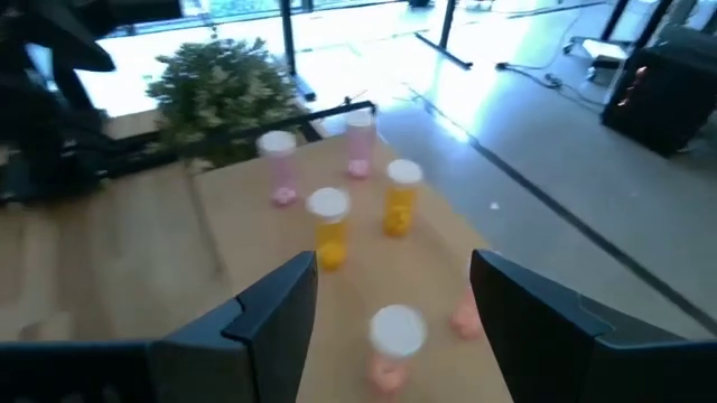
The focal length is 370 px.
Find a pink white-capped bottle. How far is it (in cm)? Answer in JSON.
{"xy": [277, 141], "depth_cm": 28.6}
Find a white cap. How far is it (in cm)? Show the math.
Position in the image: (397, 320)
Edges: (370, 331), (426, 331)
Size in pixels = 426 − 370 = 56 px
Actual size ≈ 2.7 cm
Depth = focal length × actual size ÷ size in pixels = 370 × 2.7 ÷ 56 = 17.8 cm
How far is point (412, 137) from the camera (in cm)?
216.2
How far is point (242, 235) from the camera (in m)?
0.291
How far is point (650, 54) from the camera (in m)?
2.120
